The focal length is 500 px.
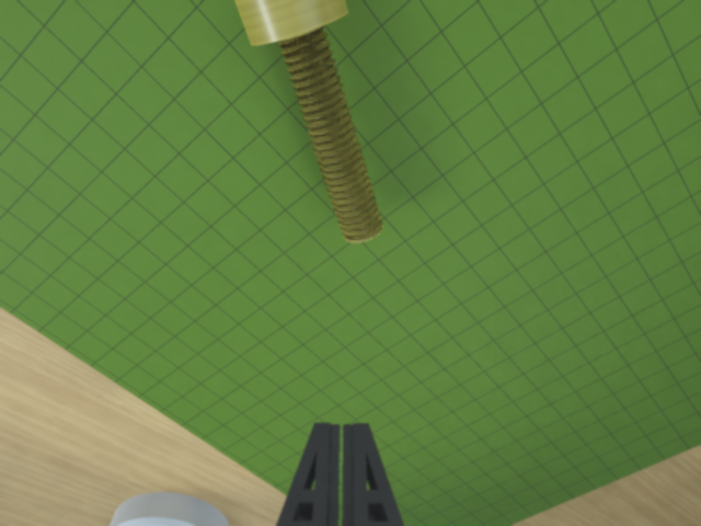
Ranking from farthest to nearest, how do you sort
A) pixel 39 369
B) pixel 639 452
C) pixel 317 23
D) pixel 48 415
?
pixel 639 452
pixel 48 415
pixel 39 369
pixel 317 23

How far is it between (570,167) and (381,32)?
108mm

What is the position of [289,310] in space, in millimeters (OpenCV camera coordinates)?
(-34, 27, 280)

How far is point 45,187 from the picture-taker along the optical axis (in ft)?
0.785

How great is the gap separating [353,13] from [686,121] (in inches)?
6.15

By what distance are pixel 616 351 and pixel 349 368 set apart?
15.9cm

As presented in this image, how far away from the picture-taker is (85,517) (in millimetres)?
388

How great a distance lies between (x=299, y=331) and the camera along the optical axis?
0.288 metres

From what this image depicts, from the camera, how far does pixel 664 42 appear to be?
0.681ft

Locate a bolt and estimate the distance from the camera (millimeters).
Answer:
[320, 102], 194 millimeters

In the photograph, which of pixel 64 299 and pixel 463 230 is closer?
pixel 463 230

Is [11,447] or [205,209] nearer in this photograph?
[205,209]

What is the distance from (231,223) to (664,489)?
0.372 metres

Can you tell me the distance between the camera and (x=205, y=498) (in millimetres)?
376

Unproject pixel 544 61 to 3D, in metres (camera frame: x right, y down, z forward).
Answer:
(0.082, -0.085, 0.211)

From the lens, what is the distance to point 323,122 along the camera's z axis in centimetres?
19.6

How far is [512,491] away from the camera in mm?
371

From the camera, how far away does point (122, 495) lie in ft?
1.225
